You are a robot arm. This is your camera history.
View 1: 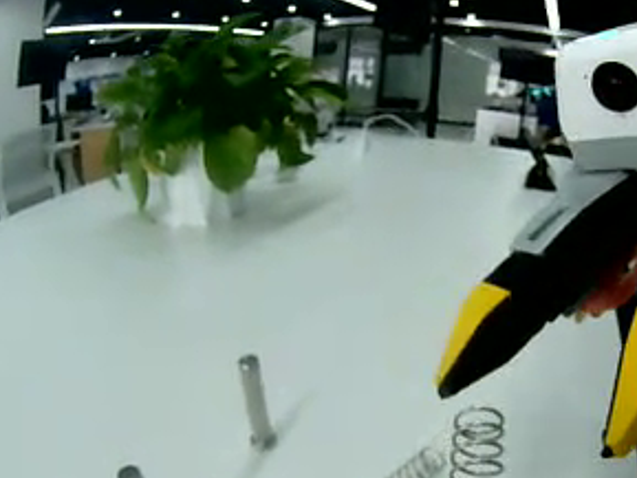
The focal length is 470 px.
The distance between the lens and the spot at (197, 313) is 425 mm.
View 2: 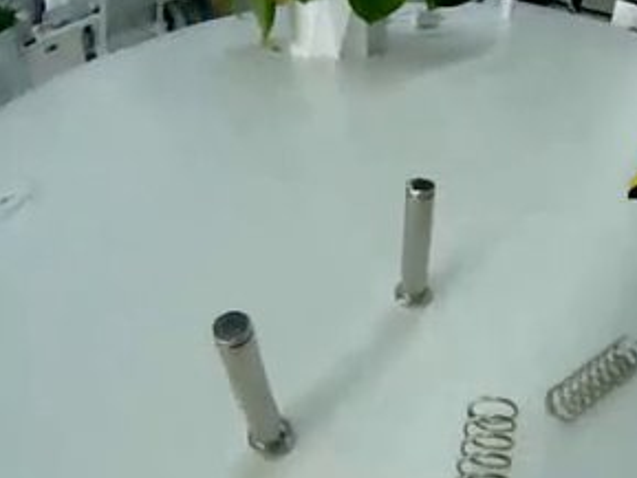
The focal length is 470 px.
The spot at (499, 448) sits 143 mm from the camera.
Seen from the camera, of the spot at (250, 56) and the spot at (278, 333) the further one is the spot at (250, 56).
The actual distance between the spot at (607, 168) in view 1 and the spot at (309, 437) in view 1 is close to 221 mm.
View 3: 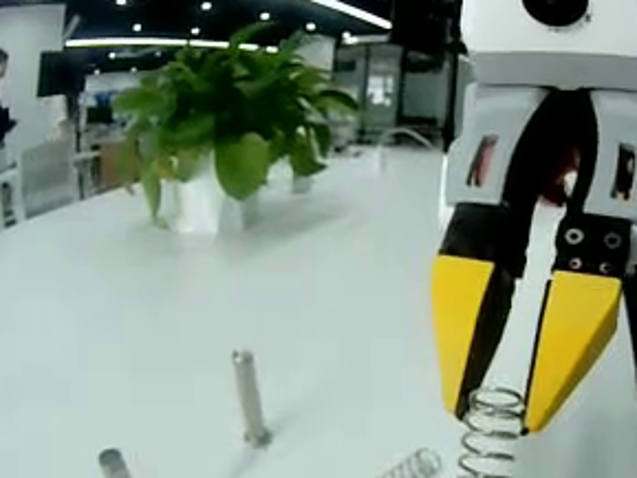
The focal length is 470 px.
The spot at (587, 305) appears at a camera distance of 115 mm.
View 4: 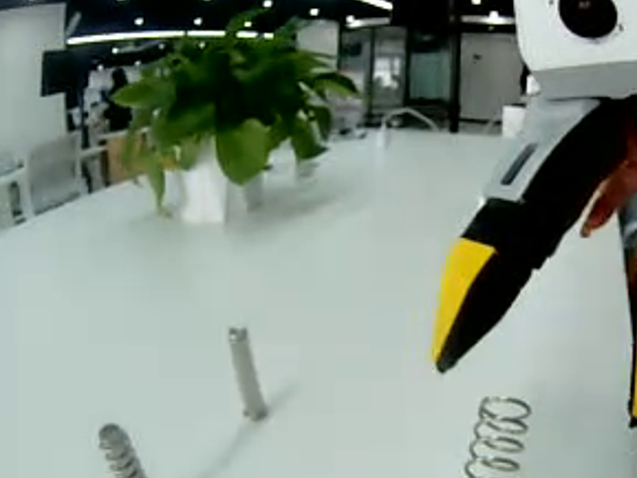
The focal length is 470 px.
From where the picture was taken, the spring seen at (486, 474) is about 201 mm away.
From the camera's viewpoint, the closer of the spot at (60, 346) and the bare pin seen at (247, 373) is the bare pin seen at (247, 373).
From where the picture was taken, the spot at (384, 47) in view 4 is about 5725 mm away.
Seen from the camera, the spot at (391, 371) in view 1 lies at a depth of 323 mm.
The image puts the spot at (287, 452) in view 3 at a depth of 245 mm.
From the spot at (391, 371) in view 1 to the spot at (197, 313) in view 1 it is 198 mm.
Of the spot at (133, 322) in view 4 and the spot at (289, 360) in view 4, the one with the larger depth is the spot at (133, 322) in view 4.
